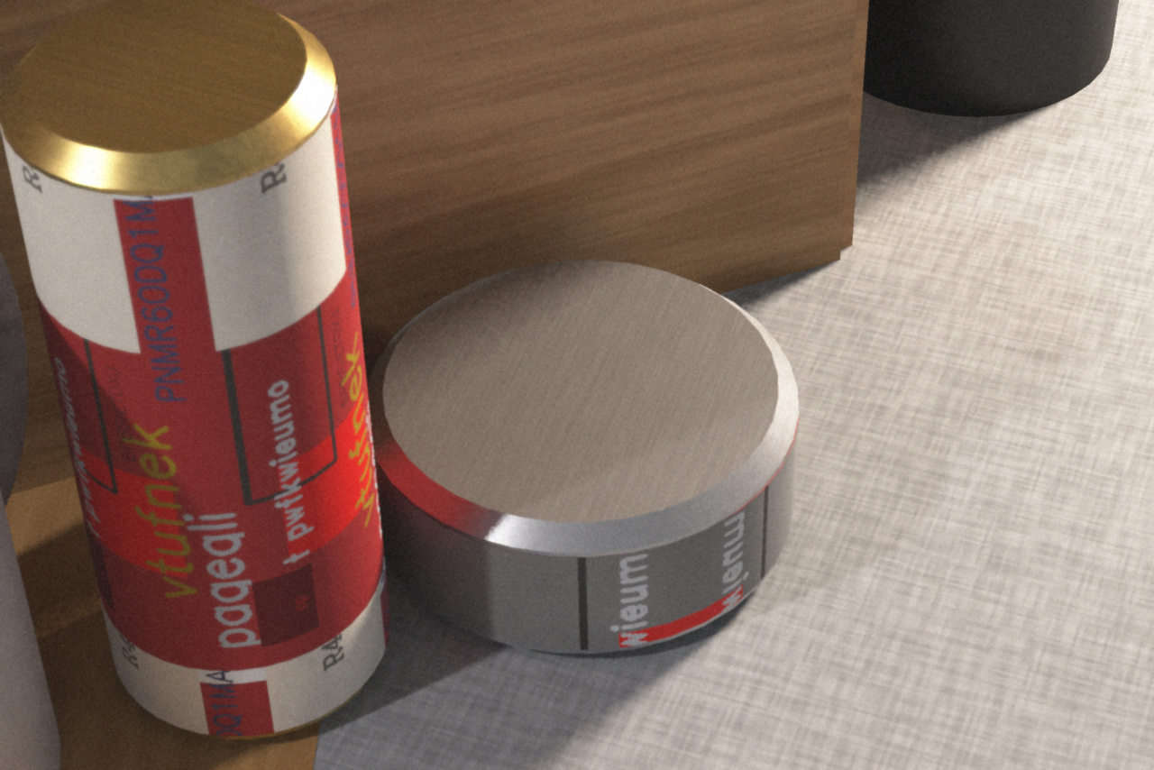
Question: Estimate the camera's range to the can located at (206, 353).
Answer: 39.5 cm

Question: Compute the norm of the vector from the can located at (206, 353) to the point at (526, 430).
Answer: 9.3 cm

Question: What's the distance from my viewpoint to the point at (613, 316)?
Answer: 49.7 cm

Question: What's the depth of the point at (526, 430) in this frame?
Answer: 47.2 cm

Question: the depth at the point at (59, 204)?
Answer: 38.0 cm

